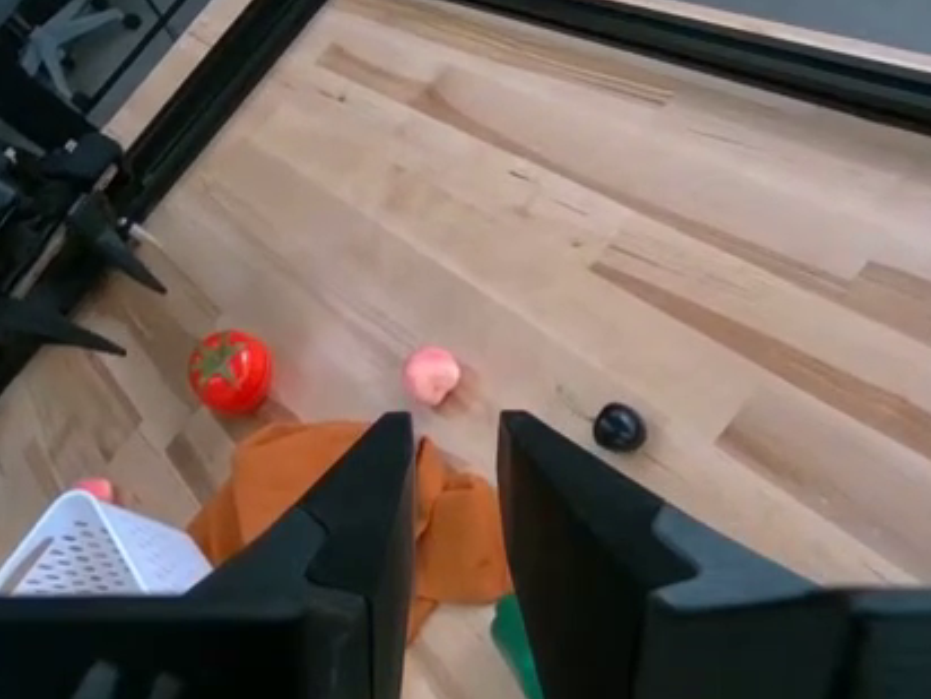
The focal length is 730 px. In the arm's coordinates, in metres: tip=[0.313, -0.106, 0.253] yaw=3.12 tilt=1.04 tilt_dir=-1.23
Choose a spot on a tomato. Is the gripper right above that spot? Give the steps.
Tomato: at (231, 367)
Going straight down, the gripper lands at: (751, 661)
Error right in the image ≈ -0.259 m
Error up in the image ≈ 0.184 m
Image right, in the arm's axes = (cos(yaw), sin(yaw)) = (cos(3.12), sin(3.12)) = (-1.000, 0.022)
Image up, in the arm's axes = (-sin(yaw), cos(yaw)) = (-0.022, -1.000)
Move = error right * image right + error up * image up = -0.259 * (-1.000, 0.022) + 0.184 * (-0.022, -1.000) = (0.255, -0.190) m
New position = tip + move = (0.313, -0.106) + (0.255, -0.190) = (0.568, -0.296) m
Distance to move = sqrt(0.255^2 + (-0.190)^2) = 0.318 m
Lined up (within 0.02 m)? 0.318 >= 0.02, so no
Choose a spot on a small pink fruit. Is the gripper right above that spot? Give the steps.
Small pink fruit: at (432, 369)
Going straight down, the gripper lands at: (751, 661)
Error right in the image ≈ -0.127 m
Error up in the image ≈ 0.159 m
Image right, in the arm's axes = (cos(yaw), sin(yaw)) = (cos(3.12), sin(3.12)) = (-1.000, 0.022)
Image up, in the arm's axes = (-sin(yaw), cos(yaw)) = (-0.022, -1.000)
Move = error right * image right + error up * image up = -0.127 * (-1.000, 0.022) + 0.159 * (-0.022, -1.000) = (0.124, -0.162) m
New position = tip + move = (0.313, -0.106) + (0.124, -0.162) = (0.437, -0.268) m
Distance to move = sqrt(0.124^2 + (-0.162)^2) = 0.204 m
Lined up (within 0.02 m)? 0.204 >= 0.02, so no
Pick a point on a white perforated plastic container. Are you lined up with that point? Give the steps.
White perforated plastic container: at (136, 550)
Going straight down, the gripper lands at: (751, 661)
Error right in the image ≈ -0.269 m
Error up in the image ≈ 0.060 m
Image right, in the arm's axes = (cos(yaw), sin(yaw)) = (cos(3.12), sin(3.12)) = (-1.000, 0.022)
Image up, in the arm's axes = (-sin(yaw), cos(yaw)) = (-0.022, -1.000)
Move = error right * image right + error up * image up = -0.269 * (-1.000, 0.022) + 0.060 * (-0.022, -1.000) = (0.268, -0.066) m
New position = tip + move = (0.313, -0.106) + (0.268, -0.066) = (0.581, -0.172) m
Distance to move = sqrt(0.268^2 + (-0.066)^2) = 0.276 m
Lined up (within 0.02 m)? 0.276 >= 0.02, so no
